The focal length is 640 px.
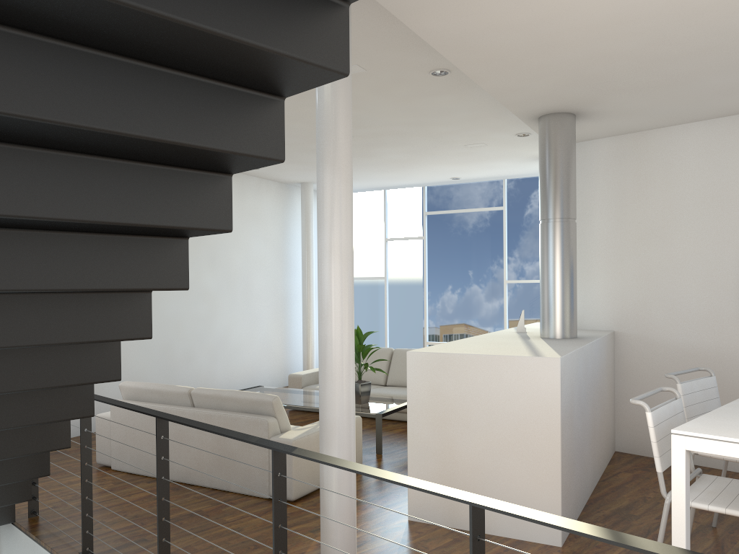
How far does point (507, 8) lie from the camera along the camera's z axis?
2383 millimetres

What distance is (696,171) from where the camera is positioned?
408 centimetres

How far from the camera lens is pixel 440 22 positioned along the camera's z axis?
2.51 meters

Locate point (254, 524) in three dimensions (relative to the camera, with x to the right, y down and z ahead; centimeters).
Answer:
(-57, 114, 316)

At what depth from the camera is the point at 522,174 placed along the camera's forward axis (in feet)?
23.4

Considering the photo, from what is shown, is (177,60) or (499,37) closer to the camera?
(177,60)

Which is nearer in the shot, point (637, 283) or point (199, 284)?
point (637, 283)

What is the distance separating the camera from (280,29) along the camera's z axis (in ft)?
4.43

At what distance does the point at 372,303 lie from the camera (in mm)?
8296

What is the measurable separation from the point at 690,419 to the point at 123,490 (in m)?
3.03

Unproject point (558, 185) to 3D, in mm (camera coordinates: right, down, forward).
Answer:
(1131, -652, 3835)

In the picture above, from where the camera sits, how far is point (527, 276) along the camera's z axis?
7350mm

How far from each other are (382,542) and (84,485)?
1343mm

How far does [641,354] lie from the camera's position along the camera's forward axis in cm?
434

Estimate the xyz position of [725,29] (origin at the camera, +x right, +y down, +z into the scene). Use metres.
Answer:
(1.45, -1.08, 2.60)

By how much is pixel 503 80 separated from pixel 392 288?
506cm

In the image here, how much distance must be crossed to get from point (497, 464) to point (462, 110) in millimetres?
2590

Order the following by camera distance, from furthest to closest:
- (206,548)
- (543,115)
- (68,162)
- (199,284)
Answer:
(199,284) → (543,115) → (206,548) → (68,162)

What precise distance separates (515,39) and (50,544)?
3.05 m

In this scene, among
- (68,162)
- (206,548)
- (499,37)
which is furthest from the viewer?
(206,548)

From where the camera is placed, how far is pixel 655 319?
427 cm

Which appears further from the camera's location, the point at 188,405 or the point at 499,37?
the point at 188,405

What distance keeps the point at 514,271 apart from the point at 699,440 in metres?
5.65
